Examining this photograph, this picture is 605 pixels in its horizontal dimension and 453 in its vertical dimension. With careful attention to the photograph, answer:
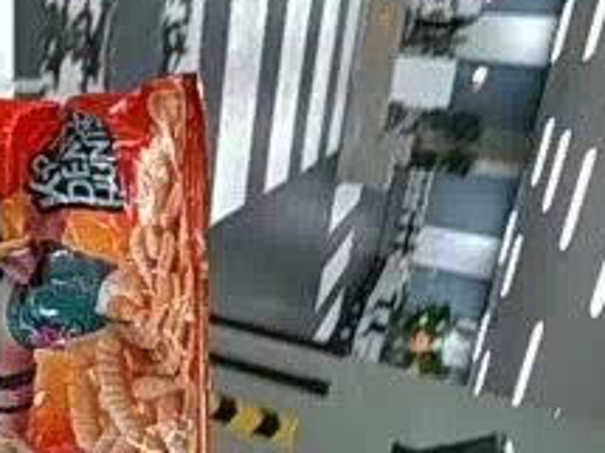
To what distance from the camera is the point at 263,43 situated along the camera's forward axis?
11.544 ft

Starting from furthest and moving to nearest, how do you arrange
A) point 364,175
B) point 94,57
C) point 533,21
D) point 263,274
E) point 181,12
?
point 533,21 → point 364,175 → point 263,274 → point 181,12 → point 94,57

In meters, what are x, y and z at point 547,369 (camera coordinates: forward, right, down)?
(7.574, 2.773, 1.677)

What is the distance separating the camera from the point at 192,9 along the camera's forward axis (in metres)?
2.580

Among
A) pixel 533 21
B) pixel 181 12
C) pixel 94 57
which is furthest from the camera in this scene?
pixel 533 21

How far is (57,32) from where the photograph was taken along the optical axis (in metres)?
1.746

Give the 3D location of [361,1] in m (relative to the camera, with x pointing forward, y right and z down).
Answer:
(5.970, 0.516, -2.113)

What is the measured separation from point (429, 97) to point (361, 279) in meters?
3.473

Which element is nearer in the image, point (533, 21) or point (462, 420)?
point (462, 420)

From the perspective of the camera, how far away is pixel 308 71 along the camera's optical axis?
4596 mm

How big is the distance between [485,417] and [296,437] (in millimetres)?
887

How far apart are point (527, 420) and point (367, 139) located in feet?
14.953

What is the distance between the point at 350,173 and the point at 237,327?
4025mm

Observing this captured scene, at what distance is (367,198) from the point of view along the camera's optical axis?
31.827 feet

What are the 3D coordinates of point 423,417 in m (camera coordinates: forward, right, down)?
(2.742, 0.508, 0.834)

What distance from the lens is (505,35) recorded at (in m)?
14.335

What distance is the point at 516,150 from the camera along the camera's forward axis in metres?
14.863

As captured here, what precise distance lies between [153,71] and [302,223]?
319.6cm

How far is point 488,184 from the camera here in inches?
598.91

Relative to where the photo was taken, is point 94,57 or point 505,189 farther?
point 505,189

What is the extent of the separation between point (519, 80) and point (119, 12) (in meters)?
13.687

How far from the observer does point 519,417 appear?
285.5cm

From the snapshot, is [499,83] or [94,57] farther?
[499,83]
